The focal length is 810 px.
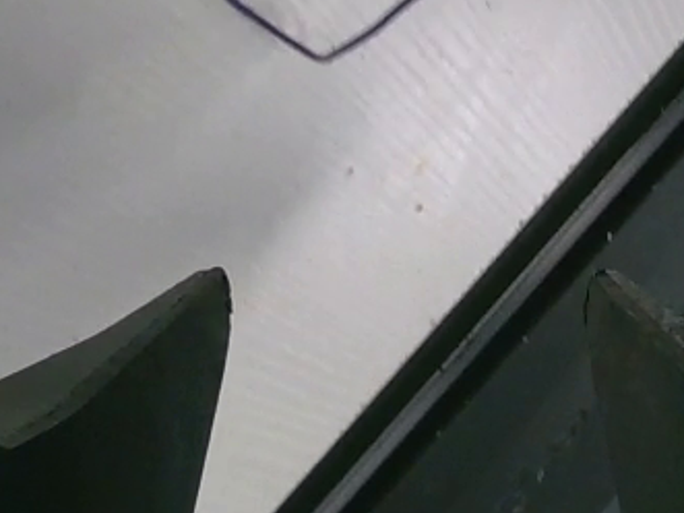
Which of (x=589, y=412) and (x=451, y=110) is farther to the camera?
(x=589, y=412)

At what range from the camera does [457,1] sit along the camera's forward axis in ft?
0.71

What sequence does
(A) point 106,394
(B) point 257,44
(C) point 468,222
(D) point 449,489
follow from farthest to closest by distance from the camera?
(D) point 449,489
(C) point 468,222
(B) point 257,44
(A) point 106,394

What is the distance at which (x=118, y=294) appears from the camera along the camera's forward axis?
21.5 cm

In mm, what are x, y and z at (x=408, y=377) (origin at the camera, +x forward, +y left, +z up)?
(283, -23, -41)

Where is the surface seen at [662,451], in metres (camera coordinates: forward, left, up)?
(0.102, -0.041, -0.025)

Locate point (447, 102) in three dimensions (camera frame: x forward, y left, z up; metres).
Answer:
(0.230, -0.031, 0.044)

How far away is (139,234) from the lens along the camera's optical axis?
0.21 metres

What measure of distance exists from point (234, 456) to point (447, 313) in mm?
82

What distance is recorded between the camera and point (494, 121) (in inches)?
9.54

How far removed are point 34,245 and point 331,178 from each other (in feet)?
0.25

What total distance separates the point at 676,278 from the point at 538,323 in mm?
70

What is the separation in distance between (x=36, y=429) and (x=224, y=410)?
173 millimetres

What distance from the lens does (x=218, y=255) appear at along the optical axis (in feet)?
0.73

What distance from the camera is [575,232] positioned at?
0.29 metres

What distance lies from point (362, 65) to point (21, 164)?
0.09 metres

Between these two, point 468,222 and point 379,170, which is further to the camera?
point 468,222

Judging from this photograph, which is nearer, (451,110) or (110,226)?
(110,226)

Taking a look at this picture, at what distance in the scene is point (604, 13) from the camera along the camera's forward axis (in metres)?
0.24

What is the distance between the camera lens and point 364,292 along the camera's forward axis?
254mm

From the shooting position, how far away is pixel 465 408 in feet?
0.99

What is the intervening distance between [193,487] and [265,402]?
129mm

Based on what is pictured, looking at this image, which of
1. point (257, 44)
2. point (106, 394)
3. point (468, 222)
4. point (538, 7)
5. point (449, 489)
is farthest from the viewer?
point (449, 489)
